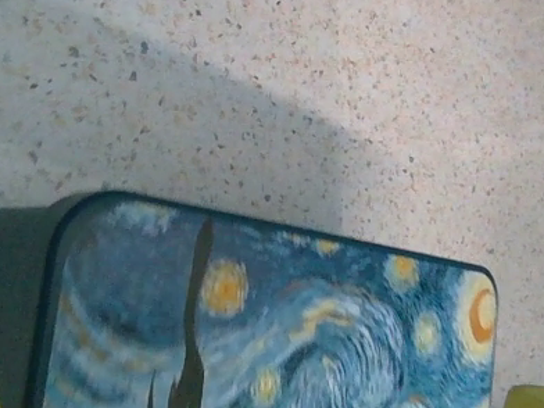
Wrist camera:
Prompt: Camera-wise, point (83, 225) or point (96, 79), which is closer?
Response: Point (83, 225).

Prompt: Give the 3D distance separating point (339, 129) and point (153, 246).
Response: 0.172 metres.

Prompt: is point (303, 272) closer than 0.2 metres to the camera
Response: Yes.

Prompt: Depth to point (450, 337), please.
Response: 0.184 metres.

